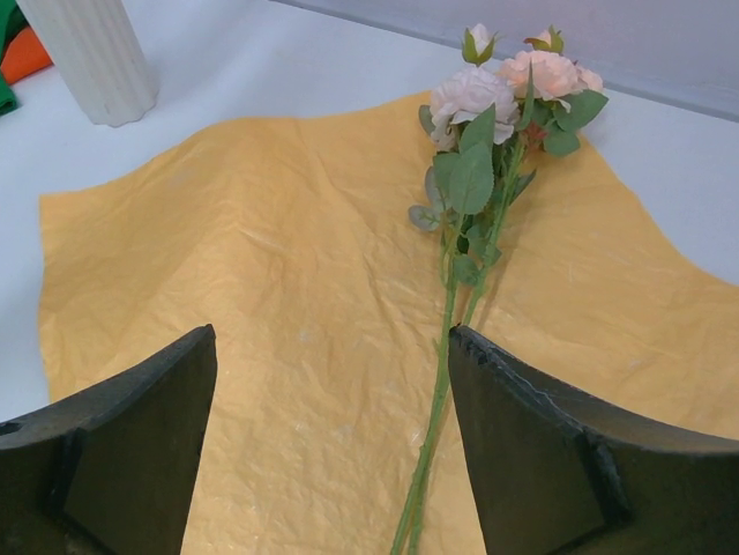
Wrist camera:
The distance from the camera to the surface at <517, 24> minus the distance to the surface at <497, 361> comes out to four hundred thirty-nine millimetres.
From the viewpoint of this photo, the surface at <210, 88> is five hundred thirty-three millimetres away.
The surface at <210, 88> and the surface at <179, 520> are five hundred thirteen millimetres apart.
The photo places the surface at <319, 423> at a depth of three hundred fifty-two millimetres.
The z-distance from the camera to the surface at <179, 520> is one hundred twelve millimetres.
